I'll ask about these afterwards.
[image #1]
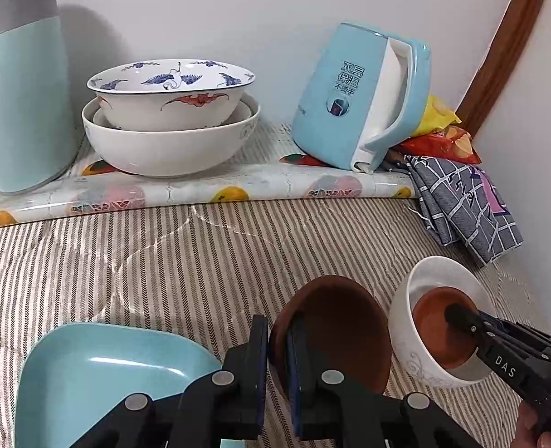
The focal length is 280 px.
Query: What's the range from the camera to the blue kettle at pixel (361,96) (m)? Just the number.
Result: 0.304
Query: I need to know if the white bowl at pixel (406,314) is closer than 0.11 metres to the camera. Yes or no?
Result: no
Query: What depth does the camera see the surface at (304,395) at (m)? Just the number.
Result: 0.067
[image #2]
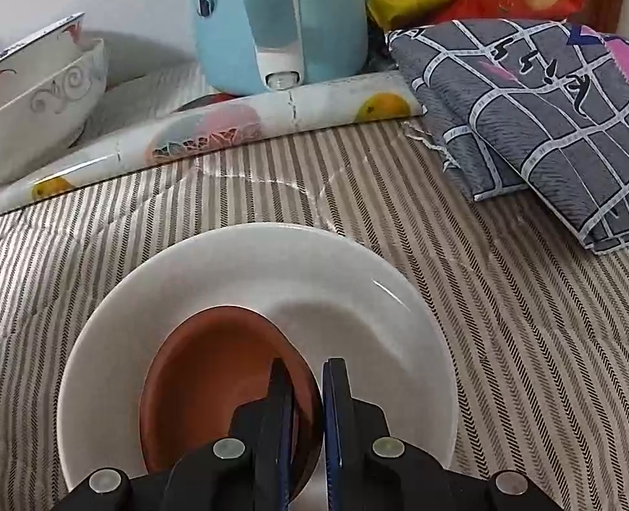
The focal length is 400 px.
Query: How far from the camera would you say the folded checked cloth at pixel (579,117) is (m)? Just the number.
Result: 0.202
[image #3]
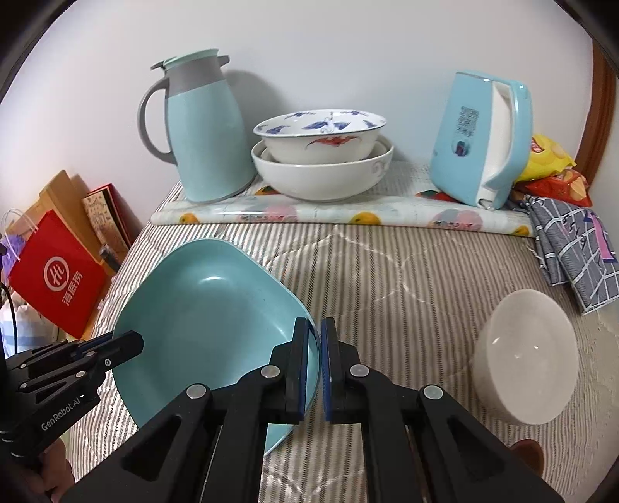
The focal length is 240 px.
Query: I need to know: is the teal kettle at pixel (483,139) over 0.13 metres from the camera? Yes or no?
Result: yes
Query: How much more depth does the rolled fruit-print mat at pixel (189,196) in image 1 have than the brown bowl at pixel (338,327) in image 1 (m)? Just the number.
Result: 0.123
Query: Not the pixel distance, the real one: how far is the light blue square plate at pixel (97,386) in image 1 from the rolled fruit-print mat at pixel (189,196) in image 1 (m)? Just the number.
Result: 0.184
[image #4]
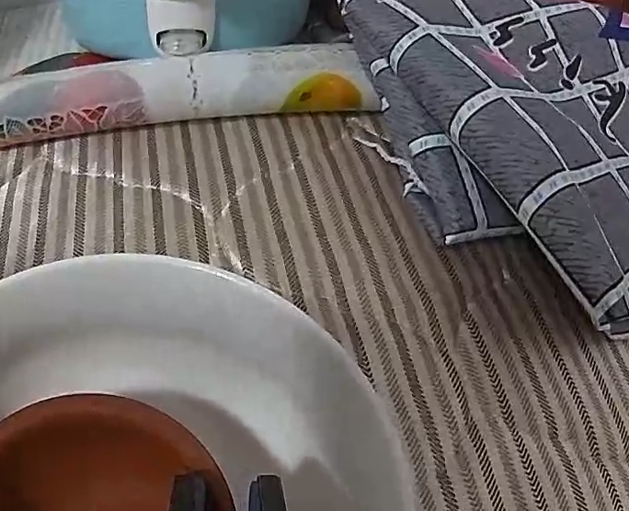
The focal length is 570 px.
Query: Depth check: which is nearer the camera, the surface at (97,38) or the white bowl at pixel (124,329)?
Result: white bowl at pixel (124,329)
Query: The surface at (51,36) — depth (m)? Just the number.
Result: 0.317
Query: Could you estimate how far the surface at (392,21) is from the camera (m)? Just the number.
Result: 0.231
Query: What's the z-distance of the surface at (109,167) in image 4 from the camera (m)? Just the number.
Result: 0.235
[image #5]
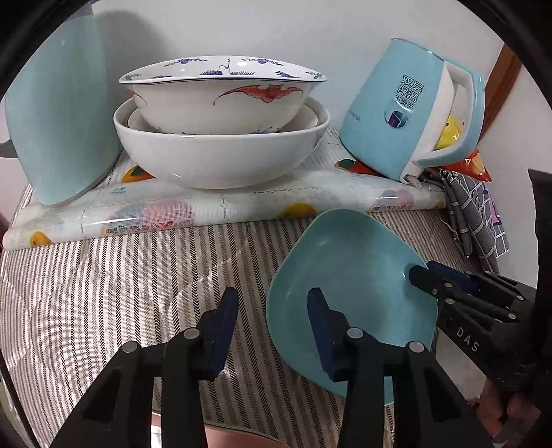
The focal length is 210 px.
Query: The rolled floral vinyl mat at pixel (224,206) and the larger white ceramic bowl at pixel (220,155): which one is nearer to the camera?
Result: larger white ceramic bowl
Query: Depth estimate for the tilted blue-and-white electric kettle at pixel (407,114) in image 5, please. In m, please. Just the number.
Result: 0.180
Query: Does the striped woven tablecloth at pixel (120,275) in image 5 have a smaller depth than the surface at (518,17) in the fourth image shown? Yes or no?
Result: yes
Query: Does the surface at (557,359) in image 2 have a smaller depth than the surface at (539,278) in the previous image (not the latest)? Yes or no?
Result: yes
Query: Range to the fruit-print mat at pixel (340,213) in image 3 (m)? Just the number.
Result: 0.281
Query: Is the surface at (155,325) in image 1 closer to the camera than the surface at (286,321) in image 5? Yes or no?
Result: no
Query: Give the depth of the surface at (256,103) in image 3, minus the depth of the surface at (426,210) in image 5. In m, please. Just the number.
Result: 0.083
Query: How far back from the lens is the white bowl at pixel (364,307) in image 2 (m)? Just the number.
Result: 0.129
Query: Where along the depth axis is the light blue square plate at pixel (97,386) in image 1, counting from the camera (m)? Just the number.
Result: 0.130
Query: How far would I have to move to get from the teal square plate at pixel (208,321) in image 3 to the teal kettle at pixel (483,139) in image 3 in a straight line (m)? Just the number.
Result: 0.364
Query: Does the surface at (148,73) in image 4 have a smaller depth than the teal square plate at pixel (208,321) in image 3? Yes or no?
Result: no
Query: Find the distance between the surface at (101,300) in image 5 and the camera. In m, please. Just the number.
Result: 0.115
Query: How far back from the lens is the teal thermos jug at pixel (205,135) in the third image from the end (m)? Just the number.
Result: 0.270
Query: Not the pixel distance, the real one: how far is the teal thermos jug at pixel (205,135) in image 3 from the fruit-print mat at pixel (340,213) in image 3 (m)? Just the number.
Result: 0.217
